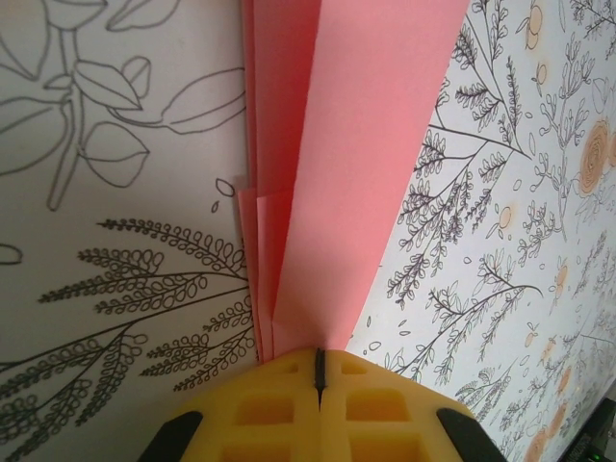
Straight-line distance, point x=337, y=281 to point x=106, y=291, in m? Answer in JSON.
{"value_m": 0.048}

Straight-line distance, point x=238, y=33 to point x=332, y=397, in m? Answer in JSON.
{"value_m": 0.067}

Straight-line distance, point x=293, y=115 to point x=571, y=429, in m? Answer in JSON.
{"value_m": 0.387}

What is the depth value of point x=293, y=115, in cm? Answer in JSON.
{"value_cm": 6.9}

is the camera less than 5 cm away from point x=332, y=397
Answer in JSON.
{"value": false}

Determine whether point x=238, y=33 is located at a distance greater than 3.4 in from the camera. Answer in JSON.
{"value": false}

